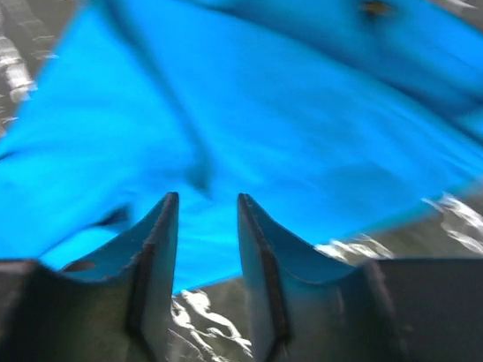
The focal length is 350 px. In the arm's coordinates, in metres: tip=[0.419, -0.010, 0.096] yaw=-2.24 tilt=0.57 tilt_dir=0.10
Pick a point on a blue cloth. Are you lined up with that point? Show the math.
Blue cloth: pixel (223, 68)
Where the gripper would land: (261, 133)
Gap right in the picture ≈ -0.024 m
Gap up in the picture ≈ 0.038 m
Picture right, in the arm's axes = (cos(yaw), sin(yaw)) = (cos(-2.24), sin(-2.24)) = (-0.620, -0.784)
Picture up, in the arm's axes = (-sin(yaw), cos(yaw)) = (0.784, -0.620)
Move = gap right × picture right + gap up × picture up = -0.024 × (-0.620, -0.784) + 0.038 × (0.784, -0.620) = (0.045, -0.005) m
New position = tip + move = (0.419, -0.010) + (0.045, -0.005) = (0.464, -0.015) m
Distance to move = √(0.045² + (-0.005)²) = 0.045 m
Lined up (within 0.02 m)? 0.045 ≥ 0.02, so no
